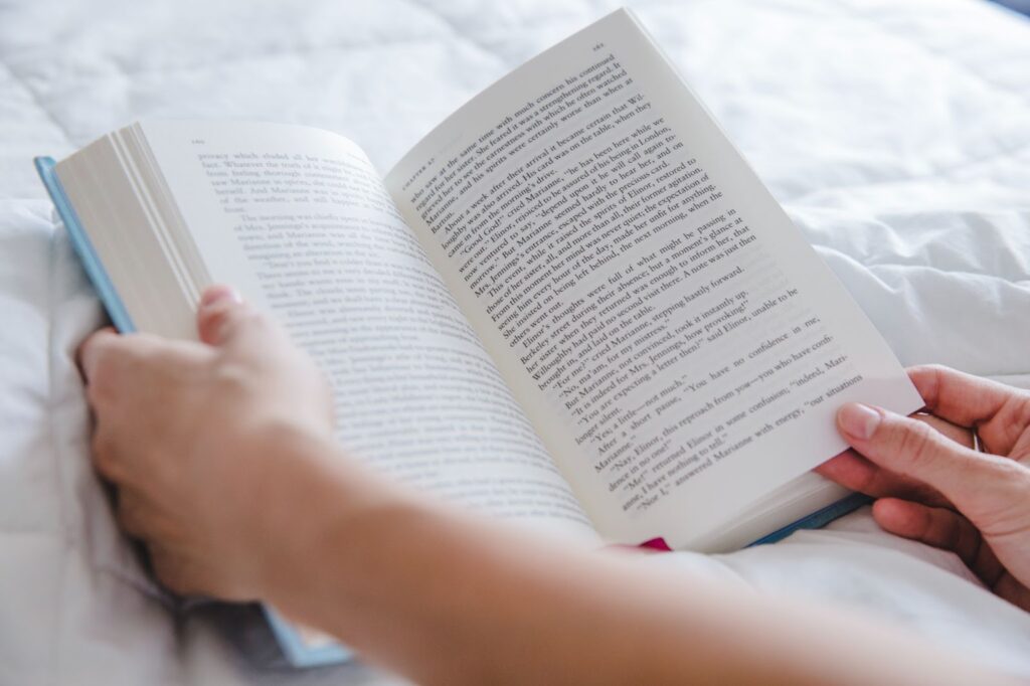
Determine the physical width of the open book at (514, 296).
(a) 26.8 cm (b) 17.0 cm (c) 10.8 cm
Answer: a
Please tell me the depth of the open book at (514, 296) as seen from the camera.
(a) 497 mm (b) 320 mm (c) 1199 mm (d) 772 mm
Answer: a
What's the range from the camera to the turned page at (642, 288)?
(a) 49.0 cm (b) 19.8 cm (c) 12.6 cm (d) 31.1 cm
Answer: a
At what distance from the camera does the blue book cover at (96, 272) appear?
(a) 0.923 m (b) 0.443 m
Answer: b
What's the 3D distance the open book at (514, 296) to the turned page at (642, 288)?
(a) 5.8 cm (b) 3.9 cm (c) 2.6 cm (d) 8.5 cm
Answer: b
